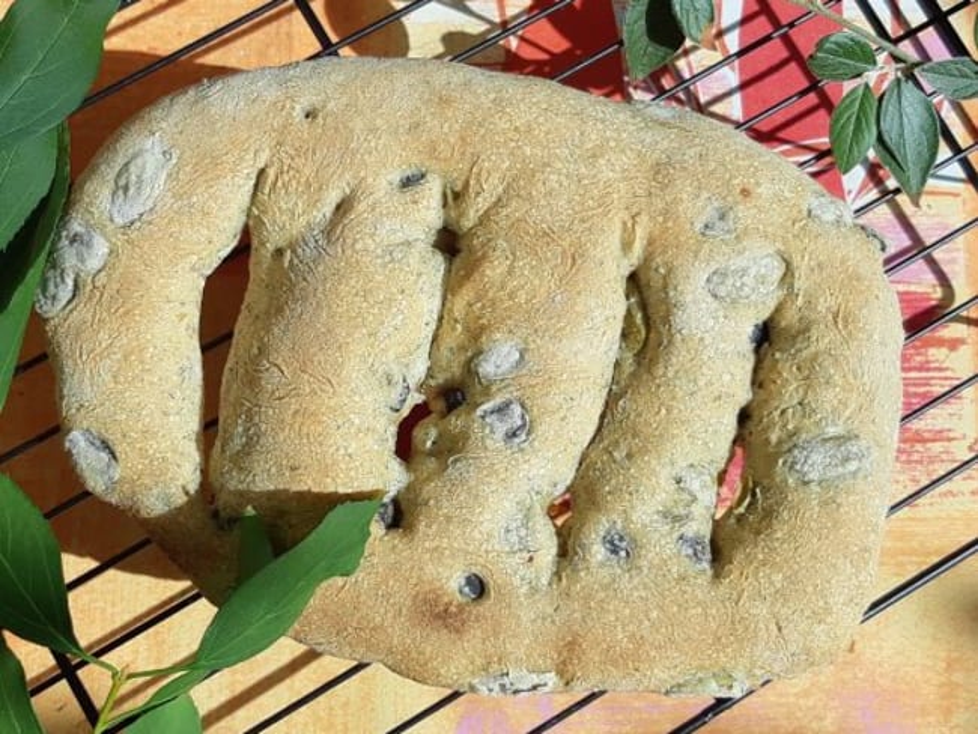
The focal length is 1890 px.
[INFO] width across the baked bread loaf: 20.0 centimetres.
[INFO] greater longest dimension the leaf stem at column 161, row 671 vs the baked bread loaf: The baked bread loaf.
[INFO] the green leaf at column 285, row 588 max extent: 7.6 centimetres.
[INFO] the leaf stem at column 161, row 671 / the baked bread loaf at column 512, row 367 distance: 15.0 centimetres.
